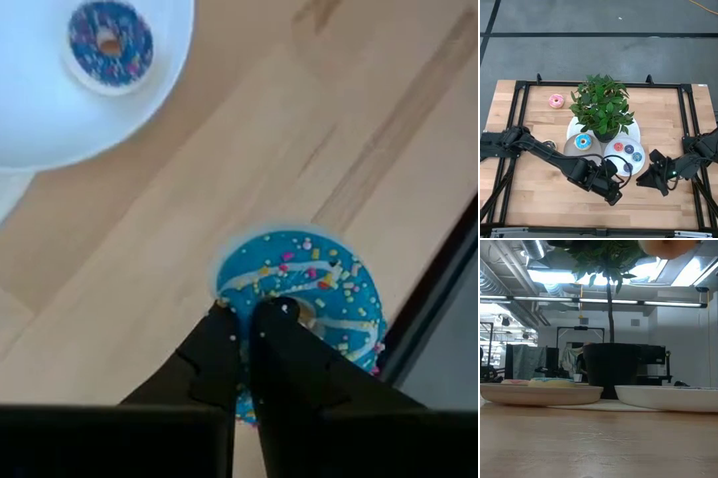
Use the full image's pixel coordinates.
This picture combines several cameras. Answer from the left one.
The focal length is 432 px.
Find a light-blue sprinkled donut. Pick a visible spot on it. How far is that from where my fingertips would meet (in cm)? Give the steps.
Where the fingertips would meet: at (226, 318), depth ~ 11.0 cm
Light-blue sprinkled donut: at (316, 284), depth ~ 9.9 cm
Forward = object depth - fingertip depth = 9.9 - 11.0 = -1.1 cm
Right of the fingertips ~ 2.0 cm
Down from the fingertips ~ -1.0 cm
Distance = sqrt(forward**2 + right**2 + down**2) = sqrt((-1.1)**2 + 2.0**2 + (-1.0)**2) = 2.5 cm
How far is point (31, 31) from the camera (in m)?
0.232
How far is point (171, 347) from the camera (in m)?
0.253
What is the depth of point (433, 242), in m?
0.311
